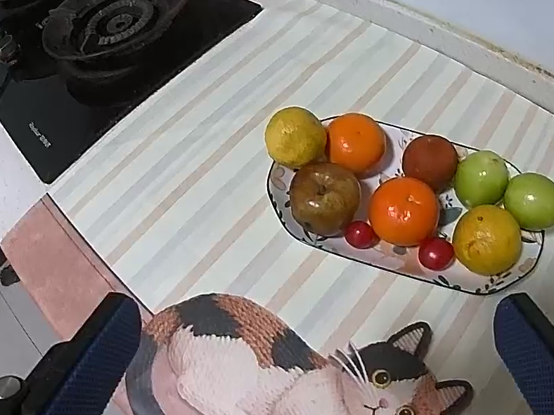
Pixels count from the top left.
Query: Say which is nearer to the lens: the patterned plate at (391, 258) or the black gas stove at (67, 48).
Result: The patterned plate.
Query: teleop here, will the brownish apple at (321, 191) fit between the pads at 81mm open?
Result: Yes.
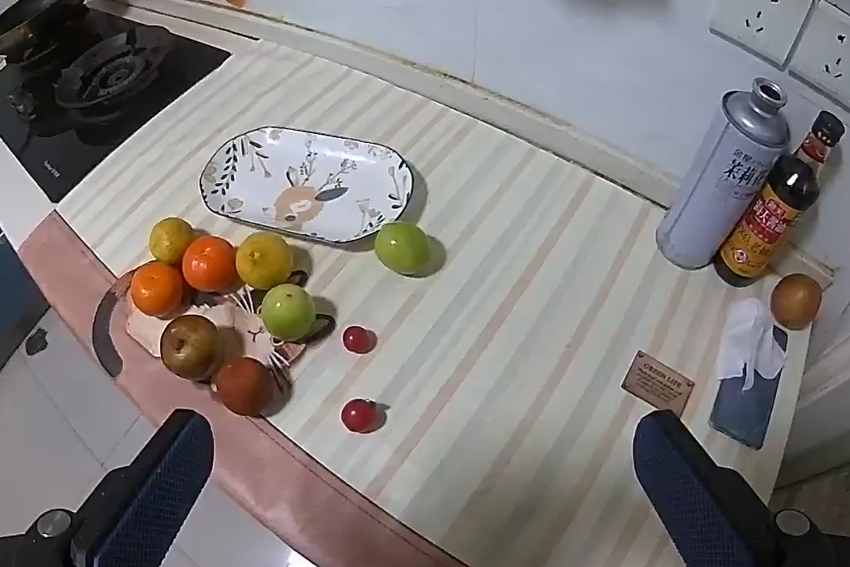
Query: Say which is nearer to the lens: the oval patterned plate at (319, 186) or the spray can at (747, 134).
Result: The spray can.
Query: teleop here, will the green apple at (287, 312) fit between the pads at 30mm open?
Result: No.
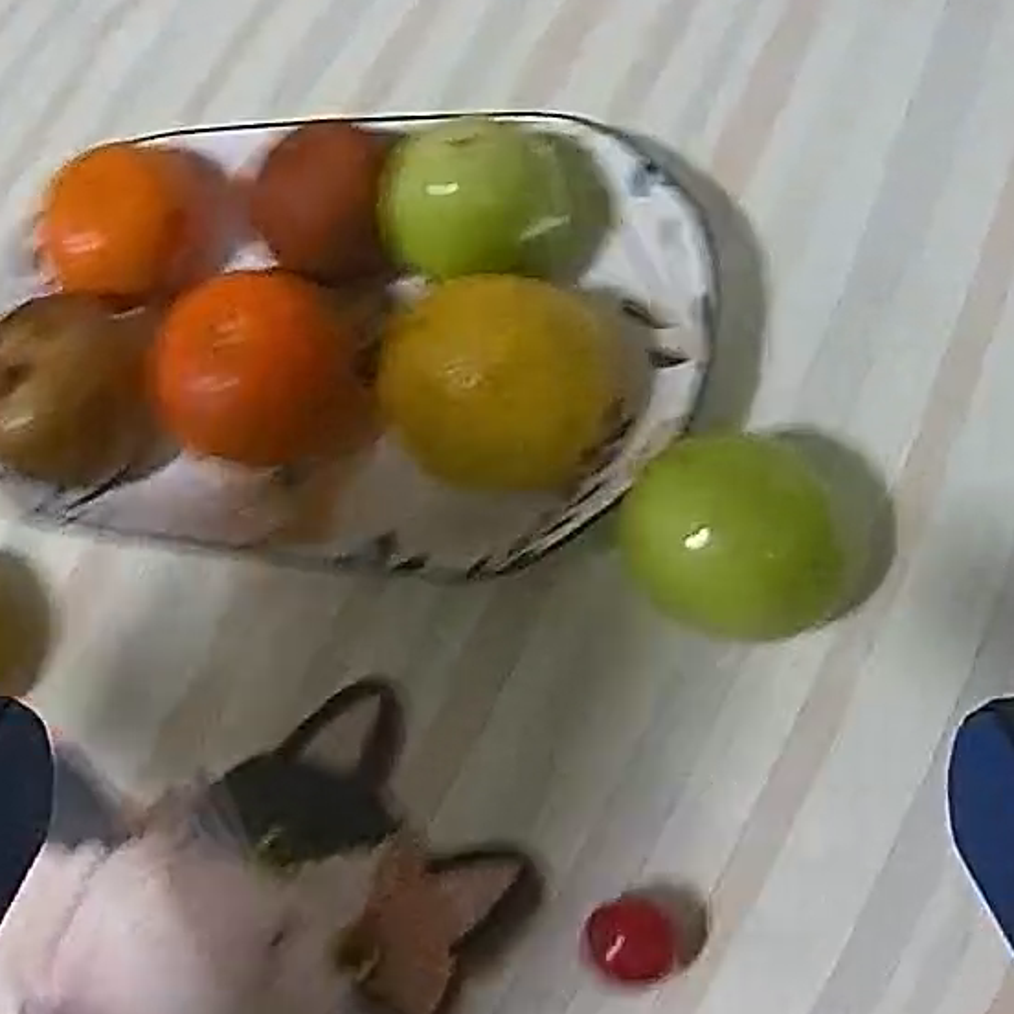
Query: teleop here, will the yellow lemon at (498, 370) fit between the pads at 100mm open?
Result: Yes.
